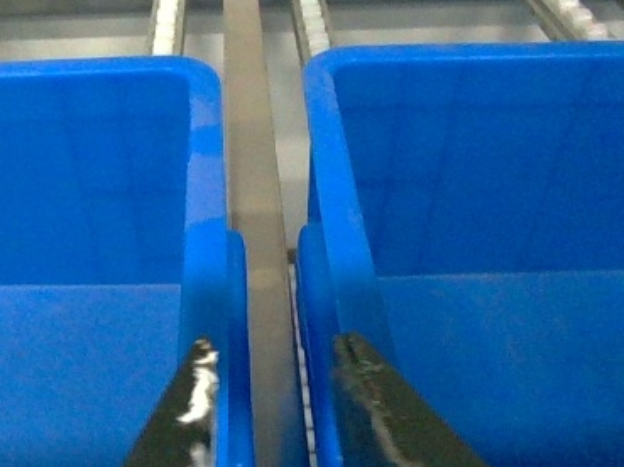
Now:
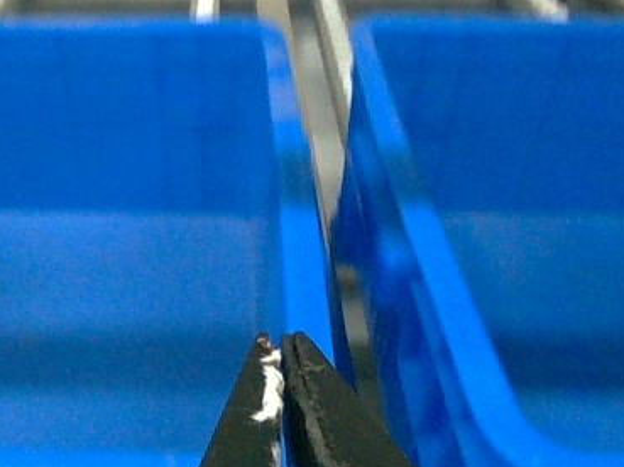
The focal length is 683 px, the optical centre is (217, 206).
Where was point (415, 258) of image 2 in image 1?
out of view
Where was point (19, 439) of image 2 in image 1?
out of view
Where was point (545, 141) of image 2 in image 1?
[558, 189]
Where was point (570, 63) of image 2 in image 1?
[590, 97]
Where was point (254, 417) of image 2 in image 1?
on the gripper
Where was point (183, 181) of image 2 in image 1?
[113, 251]
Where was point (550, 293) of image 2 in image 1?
[568, 383]
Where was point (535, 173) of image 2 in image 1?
[546, 226]
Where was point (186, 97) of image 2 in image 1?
[104, 155]
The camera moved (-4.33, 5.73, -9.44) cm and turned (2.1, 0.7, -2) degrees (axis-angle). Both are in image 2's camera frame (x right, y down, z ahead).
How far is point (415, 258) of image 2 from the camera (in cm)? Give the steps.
In image 1: out of view, so can't triangulate
Estimated depth ≈ 26.7 cm
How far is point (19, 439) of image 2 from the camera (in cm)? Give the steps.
In image 1: out of view, so can't triangulate
Estimated depth ≈ 38.6 cm
